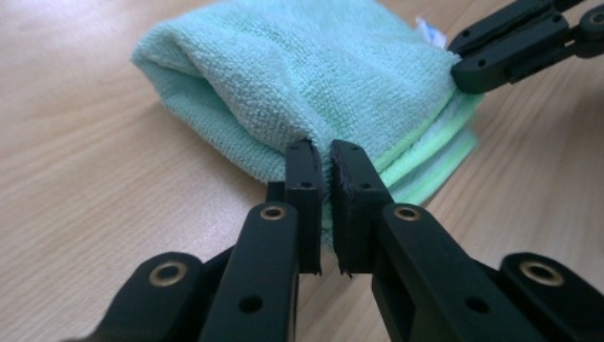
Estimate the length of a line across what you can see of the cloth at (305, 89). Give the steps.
Actual size ≈ 16.1 cm
Edges: (137, 66), (471, 113)
Apparent size = sqrt((471 - 137)^2 + (113 - 66)^2) = 337 px
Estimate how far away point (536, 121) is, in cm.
18.2
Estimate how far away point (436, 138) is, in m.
0.149
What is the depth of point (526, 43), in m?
0.120
